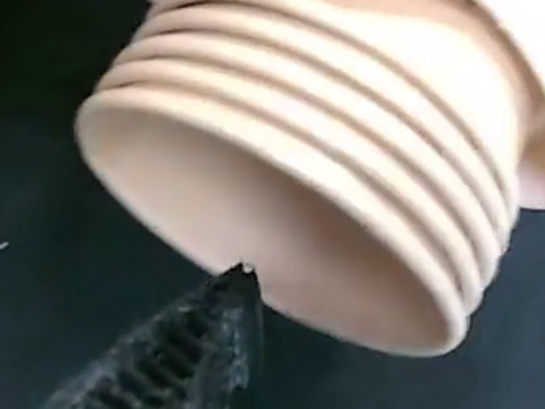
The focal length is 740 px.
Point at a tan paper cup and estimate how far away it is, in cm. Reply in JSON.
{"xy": [218, 179], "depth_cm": 14.7}
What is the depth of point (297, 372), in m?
0.188
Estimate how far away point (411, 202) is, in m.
0.101
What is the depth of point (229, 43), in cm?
10.5
